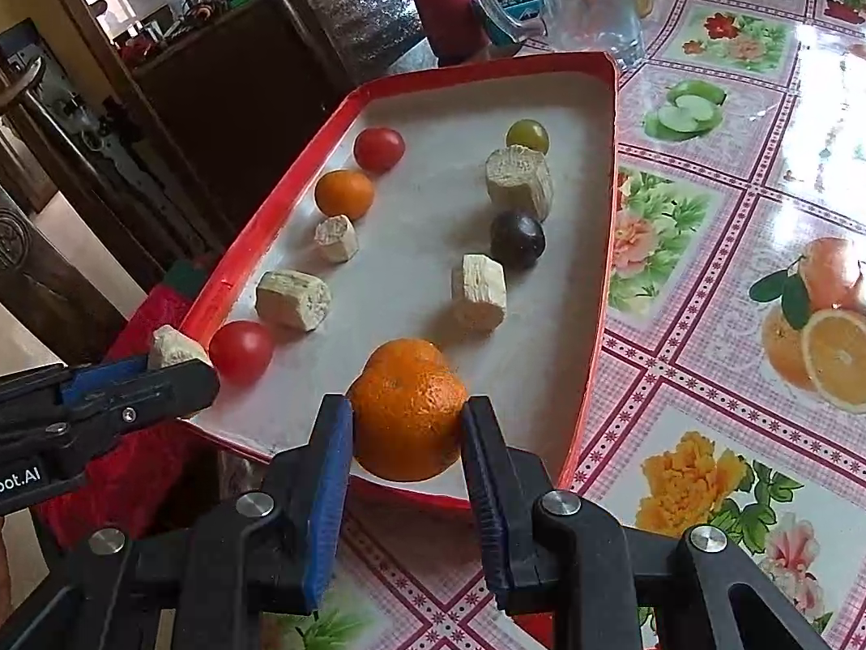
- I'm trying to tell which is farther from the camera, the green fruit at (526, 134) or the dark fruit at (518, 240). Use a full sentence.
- Looking at the green fruit at (526, 134) and the dark fruit at (518, 240), the one further back is the green fruit.
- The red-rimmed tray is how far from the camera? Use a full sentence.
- The red-rimmed tray sits 28.6 centimetres from the camera.
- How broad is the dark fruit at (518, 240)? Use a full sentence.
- A grasp on the dark fruit at (518, 240) requires a jaw opening of about 2.5 centimetres.
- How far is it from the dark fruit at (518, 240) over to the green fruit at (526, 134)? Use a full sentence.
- The estimated distance from the green fruit at (526, 134) to the dark fruit at (518, 240) is 8.4 centimetres.
